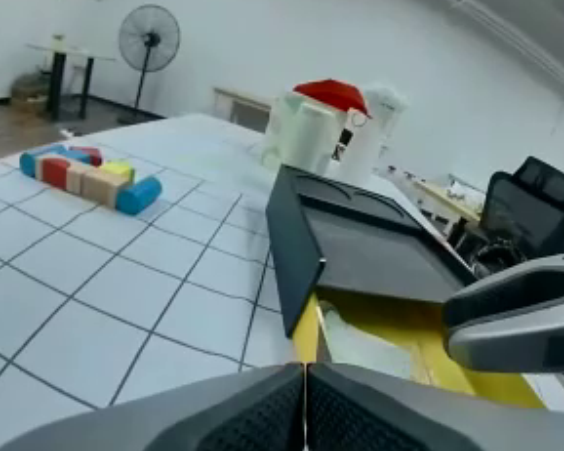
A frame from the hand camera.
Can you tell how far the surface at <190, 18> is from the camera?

About 320 centimeters

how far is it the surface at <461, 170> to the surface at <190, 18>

About 413 centimeters

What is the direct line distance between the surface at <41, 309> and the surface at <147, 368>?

About 9 centimeters

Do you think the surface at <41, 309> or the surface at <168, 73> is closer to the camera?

The surface at <41, 309>

